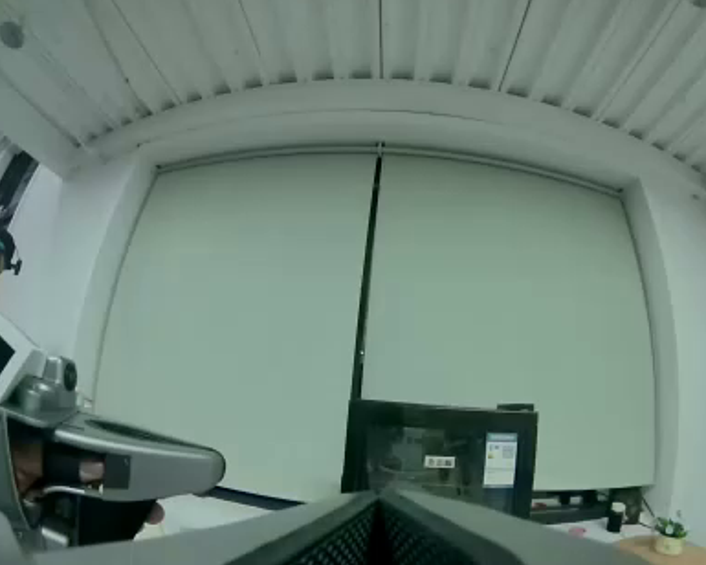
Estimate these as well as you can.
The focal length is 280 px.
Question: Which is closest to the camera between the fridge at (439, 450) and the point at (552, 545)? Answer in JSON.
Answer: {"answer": "point at (552, 545)"}

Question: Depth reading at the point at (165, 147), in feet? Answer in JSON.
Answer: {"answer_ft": 6}

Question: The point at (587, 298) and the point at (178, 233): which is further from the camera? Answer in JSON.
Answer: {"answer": "point at (178, 233)"}

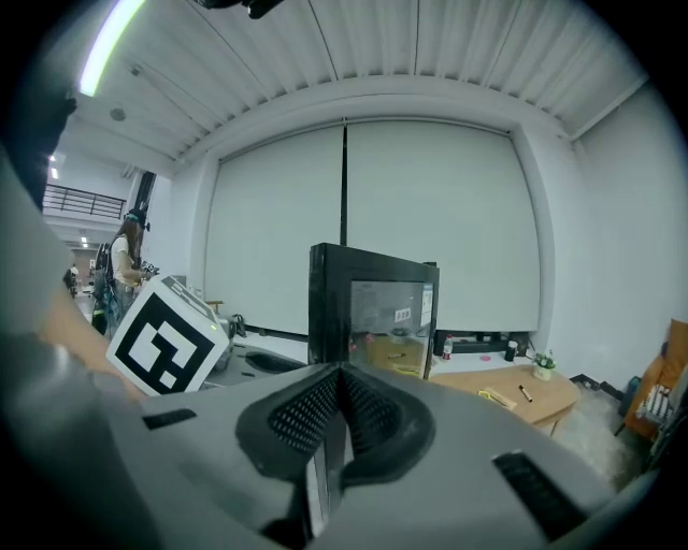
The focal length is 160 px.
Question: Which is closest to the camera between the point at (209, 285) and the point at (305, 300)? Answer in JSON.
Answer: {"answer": "point at (305, 300)"}

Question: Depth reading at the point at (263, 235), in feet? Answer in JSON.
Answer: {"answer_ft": 5}

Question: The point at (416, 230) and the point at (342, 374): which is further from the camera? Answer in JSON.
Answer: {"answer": "point at (416, 230)"}

